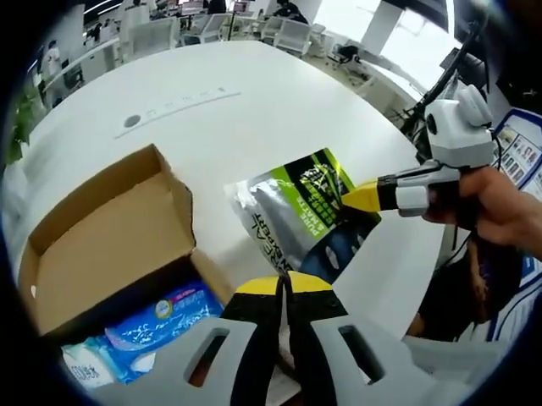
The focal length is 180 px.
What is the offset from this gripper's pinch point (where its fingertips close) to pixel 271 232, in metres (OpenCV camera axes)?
(-0.003, -0.021, 0.024)

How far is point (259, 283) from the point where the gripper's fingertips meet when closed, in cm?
3.1

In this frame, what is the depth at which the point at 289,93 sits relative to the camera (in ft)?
1.317

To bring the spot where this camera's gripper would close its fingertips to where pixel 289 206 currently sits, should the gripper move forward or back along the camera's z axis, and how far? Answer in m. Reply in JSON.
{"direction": "forward", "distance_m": 0.039}

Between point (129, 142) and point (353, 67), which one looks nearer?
point (129, 142)

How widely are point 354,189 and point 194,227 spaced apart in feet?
0.612

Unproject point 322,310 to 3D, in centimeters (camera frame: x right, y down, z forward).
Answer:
(2.0, 5.1, 6.7)

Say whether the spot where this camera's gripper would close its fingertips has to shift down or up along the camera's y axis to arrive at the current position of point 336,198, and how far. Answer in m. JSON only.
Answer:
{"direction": "up", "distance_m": 0.049}

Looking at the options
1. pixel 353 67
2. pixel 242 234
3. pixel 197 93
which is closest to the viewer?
pixel 242 234

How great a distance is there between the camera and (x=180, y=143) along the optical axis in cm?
24.7

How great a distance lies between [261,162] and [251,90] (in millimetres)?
230

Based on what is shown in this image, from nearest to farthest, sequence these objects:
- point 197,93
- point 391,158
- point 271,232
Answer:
point 271,232 < point 197,93 < point 391,158

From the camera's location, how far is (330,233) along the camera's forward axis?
174 millimetres

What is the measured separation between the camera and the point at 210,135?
268 millimetres

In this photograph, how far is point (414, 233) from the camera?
269 mm

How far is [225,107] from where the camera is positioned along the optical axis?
1.030 feet

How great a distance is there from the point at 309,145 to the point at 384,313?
0.997ft

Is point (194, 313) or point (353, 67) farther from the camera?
point (353, 67)

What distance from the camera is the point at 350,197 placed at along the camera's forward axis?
0.184 m

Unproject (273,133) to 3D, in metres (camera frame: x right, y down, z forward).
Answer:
(-0.008, -0.112, 0.303)

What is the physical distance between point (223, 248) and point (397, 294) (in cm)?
26.2

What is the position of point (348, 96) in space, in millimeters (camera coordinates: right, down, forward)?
(236, -341, 506)

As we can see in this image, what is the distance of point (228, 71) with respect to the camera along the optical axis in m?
0.413

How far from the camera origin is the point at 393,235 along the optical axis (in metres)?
0.254

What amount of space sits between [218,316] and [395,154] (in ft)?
1.623

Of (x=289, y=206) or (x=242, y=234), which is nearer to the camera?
(x=289, y=206)

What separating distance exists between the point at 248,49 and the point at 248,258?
2.696 feet
